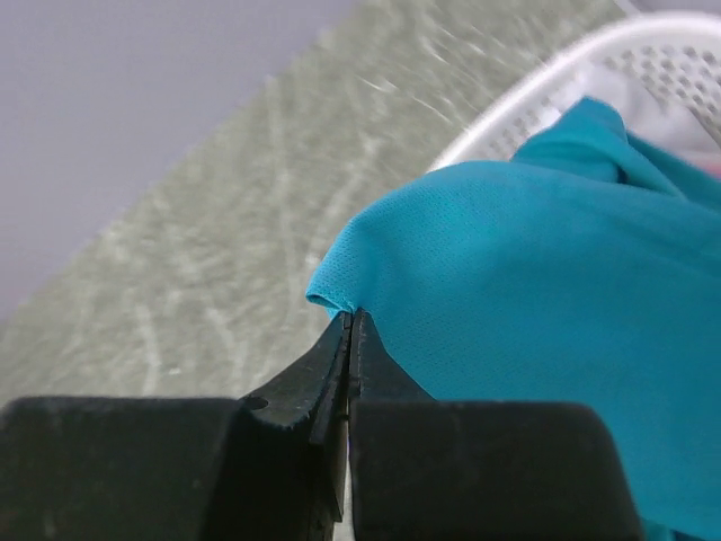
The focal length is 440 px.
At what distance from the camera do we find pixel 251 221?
0.537 m

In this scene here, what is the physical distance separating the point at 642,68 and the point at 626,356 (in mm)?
218

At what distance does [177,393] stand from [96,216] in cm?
33.1

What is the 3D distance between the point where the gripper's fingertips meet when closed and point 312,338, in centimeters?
31.7

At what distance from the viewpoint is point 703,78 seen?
283mm

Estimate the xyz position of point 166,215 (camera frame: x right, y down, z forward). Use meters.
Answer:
(-0.287, -0.074, 0.621)

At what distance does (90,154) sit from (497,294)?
2.000 feet

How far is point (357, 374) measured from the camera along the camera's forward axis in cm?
9.1

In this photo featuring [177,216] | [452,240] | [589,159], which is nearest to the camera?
[452,240]

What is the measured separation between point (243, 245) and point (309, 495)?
1.634 feet

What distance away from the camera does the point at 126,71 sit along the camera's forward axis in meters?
0.509

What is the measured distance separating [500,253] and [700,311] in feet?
0.335

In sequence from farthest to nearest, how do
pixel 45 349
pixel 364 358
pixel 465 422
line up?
pixel 45 349 → pixel 364 358 → pixel 465 422

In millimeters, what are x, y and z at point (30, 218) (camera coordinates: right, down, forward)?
(-490, -73, 632)

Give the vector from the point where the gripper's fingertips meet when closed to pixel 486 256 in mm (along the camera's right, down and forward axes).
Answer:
(52, -23, 27)

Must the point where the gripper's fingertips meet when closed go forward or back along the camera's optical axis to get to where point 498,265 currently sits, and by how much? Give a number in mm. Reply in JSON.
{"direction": "forward", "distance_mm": 28}

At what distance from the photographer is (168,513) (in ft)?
0.094

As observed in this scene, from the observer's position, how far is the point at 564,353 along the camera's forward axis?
183 mm

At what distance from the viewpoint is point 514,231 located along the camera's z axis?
18.1 cm

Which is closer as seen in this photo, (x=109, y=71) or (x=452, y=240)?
(x=452, y=240)

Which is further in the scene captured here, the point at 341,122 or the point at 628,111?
the point at 341,122

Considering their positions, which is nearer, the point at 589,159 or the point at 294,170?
the point at 589,159

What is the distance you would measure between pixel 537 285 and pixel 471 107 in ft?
0.972

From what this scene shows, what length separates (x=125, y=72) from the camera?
0.510m

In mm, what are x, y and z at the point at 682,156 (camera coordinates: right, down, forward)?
(203, -73, 284)

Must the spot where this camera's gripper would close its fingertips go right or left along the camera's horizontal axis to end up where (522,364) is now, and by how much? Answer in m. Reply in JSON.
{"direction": "right", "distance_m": 0.066}

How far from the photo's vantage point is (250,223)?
1.762 feet
